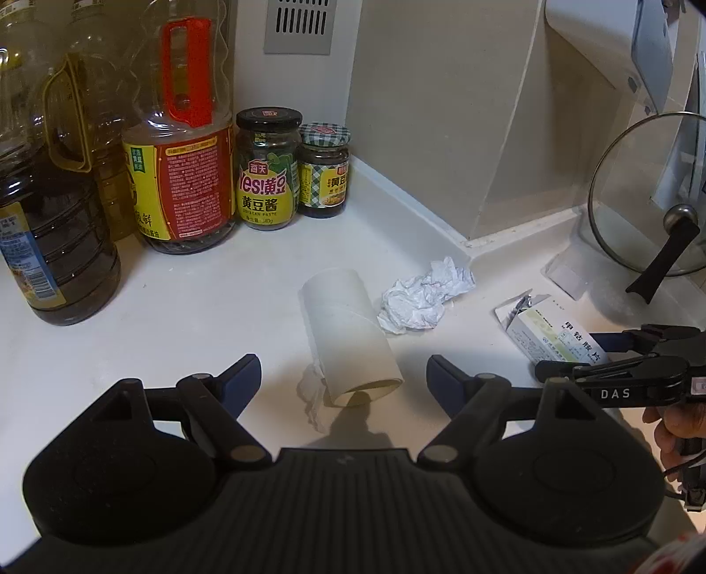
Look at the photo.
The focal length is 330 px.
Out of the white cardboard tube at (351, 338) and the crumpled white tissue at (424, 298), closest to the camera is the white cardboard tube.
As far as I can tell, the box at (554, 338) is 24.5 cm from the camera.
Seen from the camera, the surface at (574, 115) lies at a depth of 24.2 cm.
Out of the surface at (374, 200) and the surface at (343, 344), closest to the camera is the surface at (343, 344).
The range from the camera to the surface at (561, 84) is 20.0 cm.
The box at (554, 338) and the crumpled white tissue at (424, 298) sit about 12.9 cm from each other.
